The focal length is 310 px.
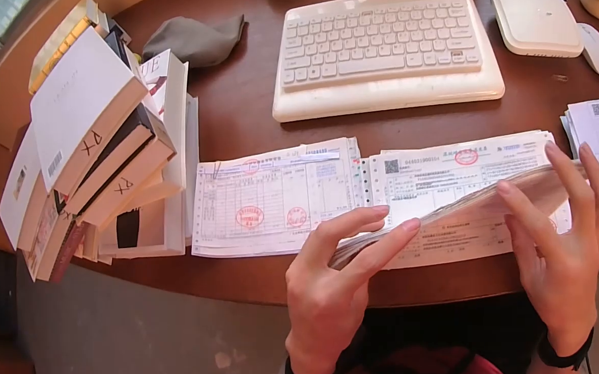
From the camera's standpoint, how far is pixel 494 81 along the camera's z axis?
333 millimetres

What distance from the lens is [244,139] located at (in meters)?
0.47

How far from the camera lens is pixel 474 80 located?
0.34 metres

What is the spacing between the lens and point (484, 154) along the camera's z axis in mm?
329

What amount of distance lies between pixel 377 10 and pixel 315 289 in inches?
15.25

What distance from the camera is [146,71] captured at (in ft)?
1.37

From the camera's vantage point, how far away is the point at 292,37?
1.422ft

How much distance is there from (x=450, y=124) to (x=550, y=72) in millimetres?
192

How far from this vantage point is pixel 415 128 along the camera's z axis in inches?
14.77

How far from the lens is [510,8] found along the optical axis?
321mm

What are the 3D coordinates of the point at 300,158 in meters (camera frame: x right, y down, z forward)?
(0.001, -0.038, 0.419)

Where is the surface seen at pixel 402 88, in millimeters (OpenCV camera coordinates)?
(130, -125, 368)

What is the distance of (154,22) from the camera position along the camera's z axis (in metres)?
0.70

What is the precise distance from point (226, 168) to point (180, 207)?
90mm

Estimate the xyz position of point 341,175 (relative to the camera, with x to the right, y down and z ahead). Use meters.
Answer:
(0.053, -0.015, 0.393)

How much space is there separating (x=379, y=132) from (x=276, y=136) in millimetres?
149

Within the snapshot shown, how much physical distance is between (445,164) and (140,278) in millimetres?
510

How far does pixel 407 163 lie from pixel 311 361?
0.25 m
